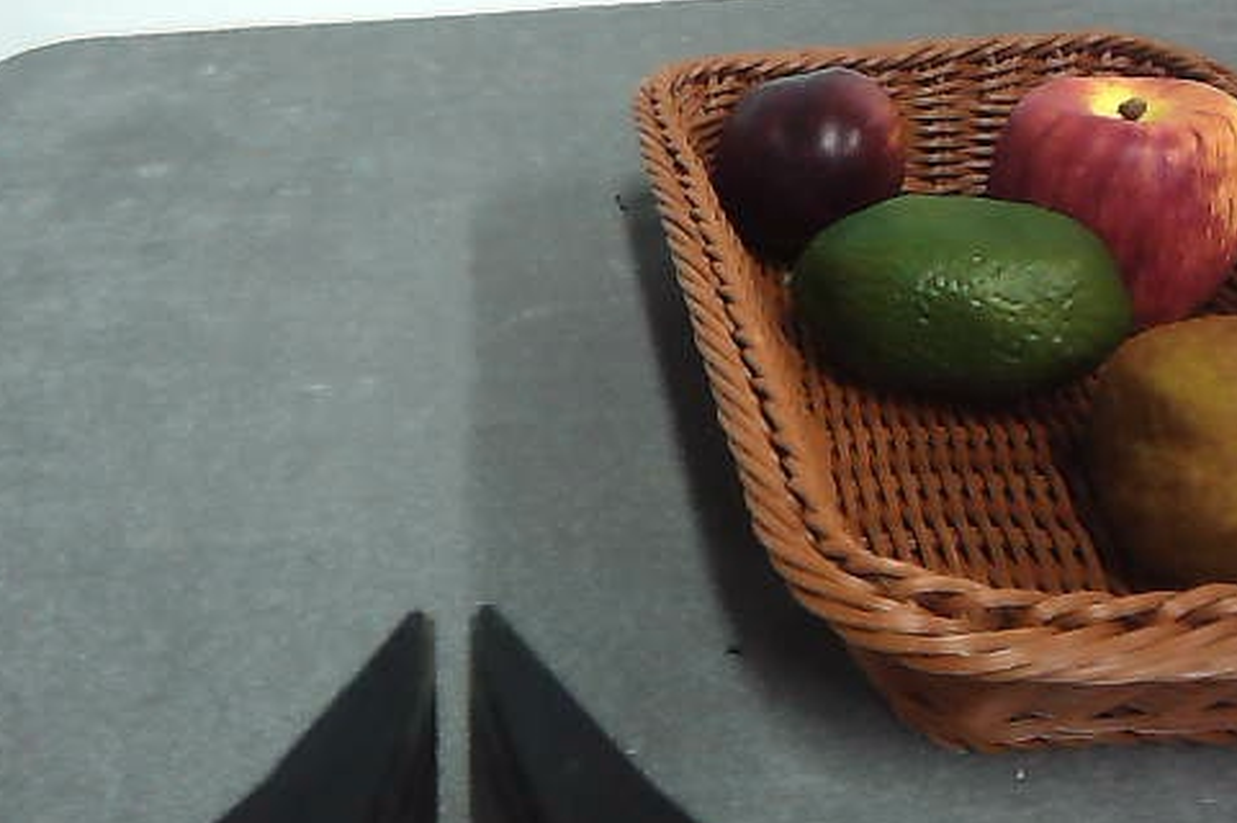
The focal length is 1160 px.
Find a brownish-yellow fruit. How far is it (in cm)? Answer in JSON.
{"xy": [1173, 402], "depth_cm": 24.8}
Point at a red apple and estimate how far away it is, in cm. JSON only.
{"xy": [1145, 158], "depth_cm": 31.5}
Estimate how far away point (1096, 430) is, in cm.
27.2
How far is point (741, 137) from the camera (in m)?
0.39
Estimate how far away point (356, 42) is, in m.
0.69
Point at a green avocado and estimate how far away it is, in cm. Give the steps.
Position in the image: (939, 297)
Endpoints: (960, 196), (960, 397)
Span in pixels = 397 - 196 = 201 px
Physical span ≈ 5.4 cm
Depth = focal length × physical span / span in pixels = 1160 × 5.4 / 201 = 31.2 cm
